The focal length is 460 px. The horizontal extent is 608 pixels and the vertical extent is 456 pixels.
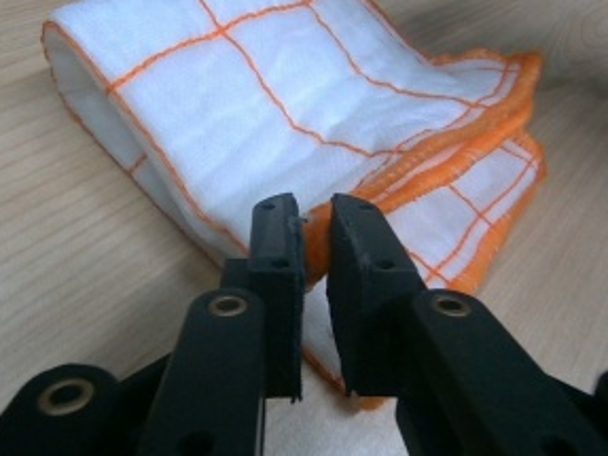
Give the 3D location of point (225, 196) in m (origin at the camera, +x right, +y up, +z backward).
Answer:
(-0.021, 0.009, -0.122)

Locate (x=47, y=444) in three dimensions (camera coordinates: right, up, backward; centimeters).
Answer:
(-2.8, -2.4, -4.8)

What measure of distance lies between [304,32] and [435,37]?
0.10 meters

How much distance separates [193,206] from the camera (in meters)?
0.12

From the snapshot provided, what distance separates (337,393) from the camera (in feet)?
0.42

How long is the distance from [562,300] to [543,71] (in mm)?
139

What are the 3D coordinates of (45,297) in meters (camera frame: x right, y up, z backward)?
(-0.068, -0.018, -0.115)

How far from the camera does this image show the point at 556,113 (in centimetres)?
23.2

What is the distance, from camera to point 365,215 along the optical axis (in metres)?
0.10

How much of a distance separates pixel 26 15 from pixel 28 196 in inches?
3.22

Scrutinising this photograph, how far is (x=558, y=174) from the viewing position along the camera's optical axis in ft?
0.68

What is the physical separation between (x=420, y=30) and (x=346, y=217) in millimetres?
180

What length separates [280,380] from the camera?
0.08 metres

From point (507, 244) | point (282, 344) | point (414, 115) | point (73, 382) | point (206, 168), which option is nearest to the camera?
point (73, 382)

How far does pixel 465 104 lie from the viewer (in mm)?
157

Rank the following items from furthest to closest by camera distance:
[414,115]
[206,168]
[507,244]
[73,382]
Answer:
[507,244] > [414,115] > [206,168] > [73,382]

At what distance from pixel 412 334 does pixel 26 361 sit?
9.3 cm

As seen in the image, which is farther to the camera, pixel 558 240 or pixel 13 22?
pixel 558 240

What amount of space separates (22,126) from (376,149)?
11.1cm

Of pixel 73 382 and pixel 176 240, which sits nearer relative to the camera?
pixel 73 382

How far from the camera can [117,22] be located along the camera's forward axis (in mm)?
130

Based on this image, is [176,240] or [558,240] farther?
[558,240]

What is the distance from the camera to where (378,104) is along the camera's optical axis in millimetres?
160
